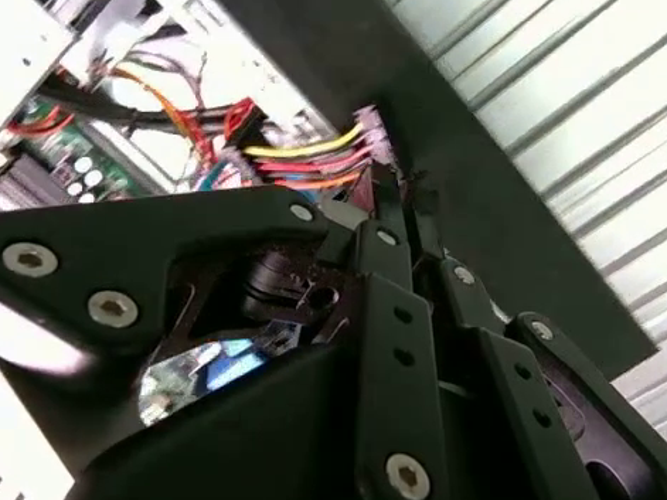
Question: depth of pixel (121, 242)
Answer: It's 8.3 centimetres away.

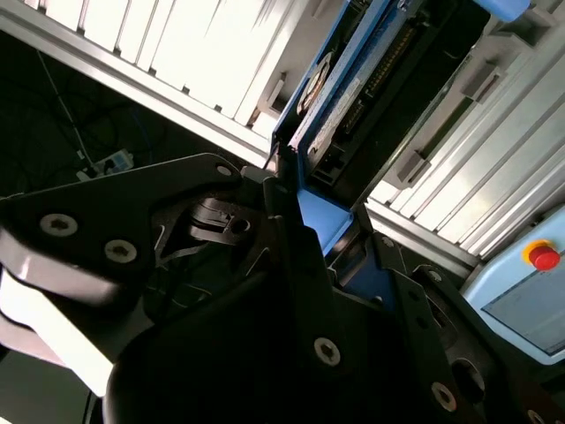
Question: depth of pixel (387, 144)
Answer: It's 12.3 centimetres away.

